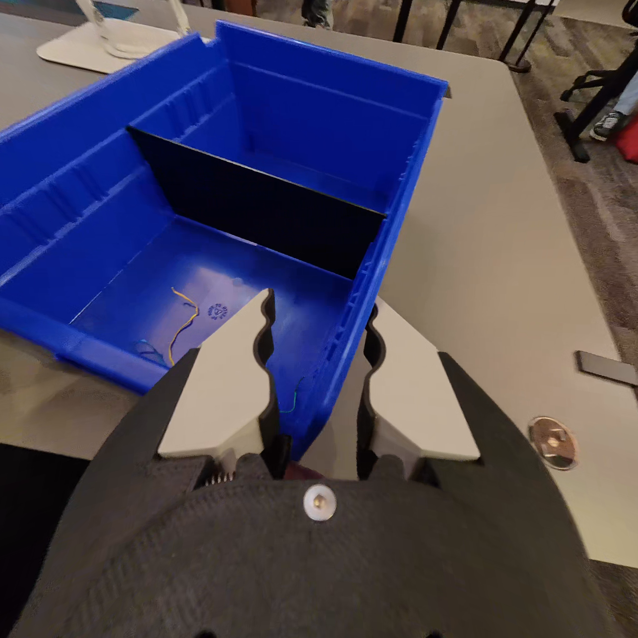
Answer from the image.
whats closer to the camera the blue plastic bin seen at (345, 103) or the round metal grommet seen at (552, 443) Looks like the round metal grommet.
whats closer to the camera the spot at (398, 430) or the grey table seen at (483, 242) Looks like the spot at (398, 430).
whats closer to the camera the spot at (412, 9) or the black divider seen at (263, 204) Looks like the black divider seen at (263, 204).
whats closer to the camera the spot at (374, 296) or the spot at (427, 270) Looks like the spot at (374, 296).
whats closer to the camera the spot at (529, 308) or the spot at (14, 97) Looks like the spot at (529, 308).
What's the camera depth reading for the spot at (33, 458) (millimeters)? Roughly 205 millimetres.
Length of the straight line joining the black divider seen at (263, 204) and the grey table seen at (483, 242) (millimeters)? Approximately 227 millimetres.
